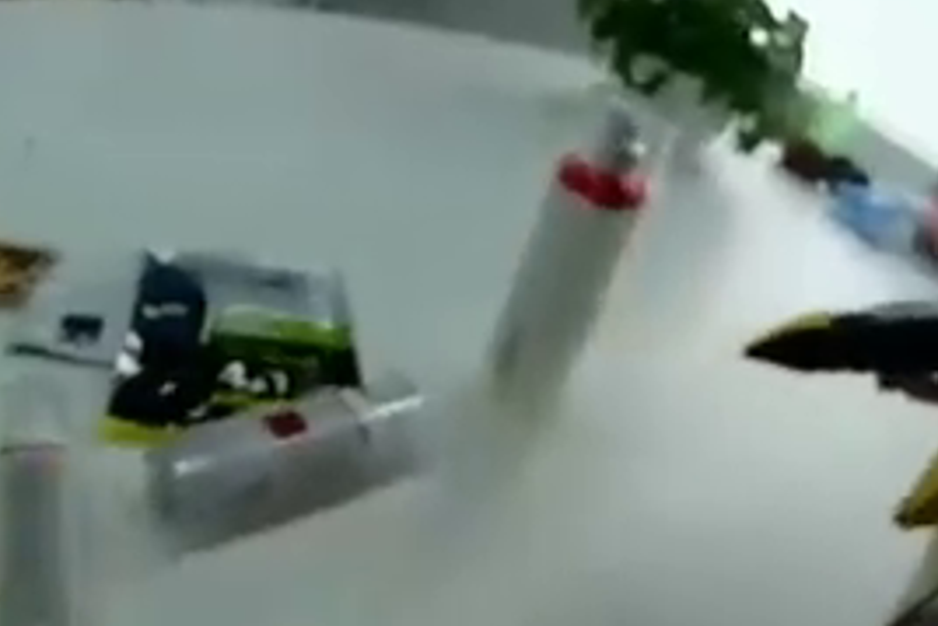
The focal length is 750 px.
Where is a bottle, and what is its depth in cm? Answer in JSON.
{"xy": [600, 190], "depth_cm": 32.2}
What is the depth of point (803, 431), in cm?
46.2
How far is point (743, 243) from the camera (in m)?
0.779
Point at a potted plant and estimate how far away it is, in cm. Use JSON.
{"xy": [701, 43], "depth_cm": 89.8}
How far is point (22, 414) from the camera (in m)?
0.258
